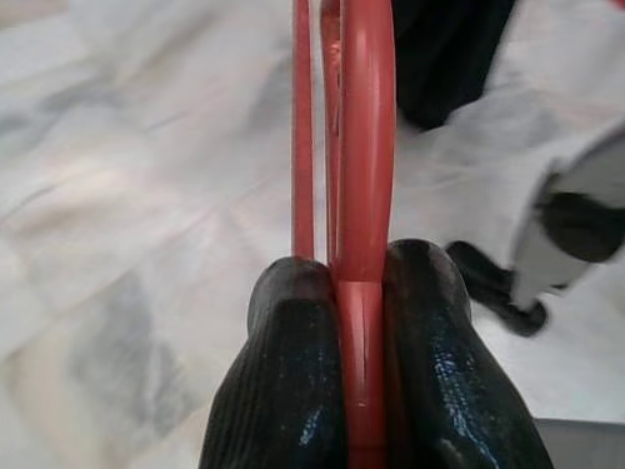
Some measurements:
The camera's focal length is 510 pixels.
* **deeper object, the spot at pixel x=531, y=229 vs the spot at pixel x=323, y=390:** The spot at pixel x=531, y=229.
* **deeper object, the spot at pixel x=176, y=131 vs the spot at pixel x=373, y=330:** The spot at pixel x=176, y=131.
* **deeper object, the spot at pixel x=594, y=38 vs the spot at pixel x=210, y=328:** The spot at pixel x=594, y=38.
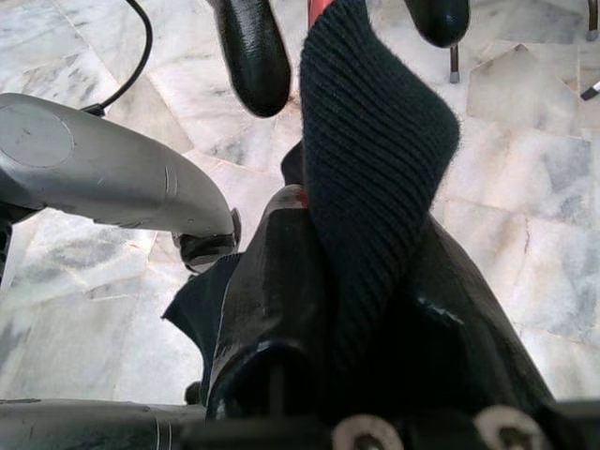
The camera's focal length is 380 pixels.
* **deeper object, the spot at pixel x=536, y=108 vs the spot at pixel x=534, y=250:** The spot at pixel x=536, y=108.
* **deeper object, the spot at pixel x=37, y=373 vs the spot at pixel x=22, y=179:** The spot at pixel x=37, y=373.
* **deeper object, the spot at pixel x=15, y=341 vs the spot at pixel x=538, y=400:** The spot at pixel x=15, y=341.
